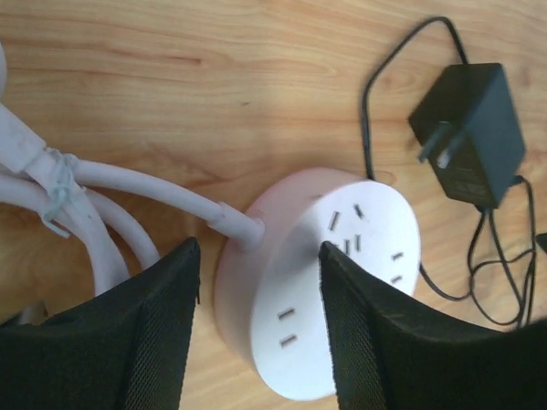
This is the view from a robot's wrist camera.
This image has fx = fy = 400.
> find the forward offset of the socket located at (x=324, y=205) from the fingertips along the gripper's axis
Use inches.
About 0.5 inches.
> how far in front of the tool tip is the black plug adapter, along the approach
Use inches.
Looks like 2.6 inches.
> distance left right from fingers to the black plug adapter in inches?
3.9 inches right to line up with the black plug adapter.
